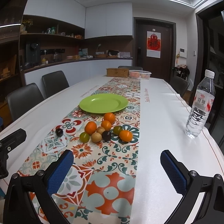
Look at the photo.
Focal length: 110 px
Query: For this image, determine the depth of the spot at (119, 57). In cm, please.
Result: approx. 210.2 centimeters
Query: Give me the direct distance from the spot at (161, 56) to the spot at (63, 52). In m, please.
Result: approx. 2.178 meters
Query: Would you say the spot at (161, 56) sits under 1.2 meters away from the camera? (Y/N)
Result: N
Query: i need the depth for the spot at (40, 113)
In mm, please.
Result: approx. 453 millimeters
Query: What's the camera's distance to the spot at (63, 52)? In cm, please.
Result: approx. 175.5 centimeters
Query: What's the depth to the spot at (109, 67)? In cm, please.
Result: approx. 208.0 centimeters
